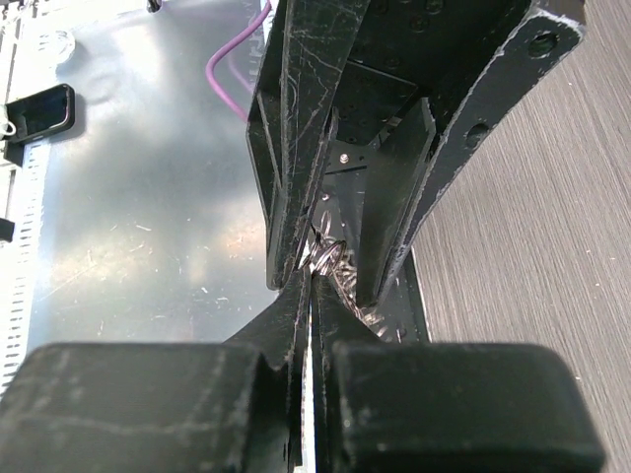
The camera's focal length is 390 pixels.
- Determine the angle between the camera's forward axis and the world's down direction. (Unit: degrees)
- 19 degrees
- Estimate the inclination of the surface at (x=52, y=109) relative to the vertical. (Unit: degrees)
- 88 degrees
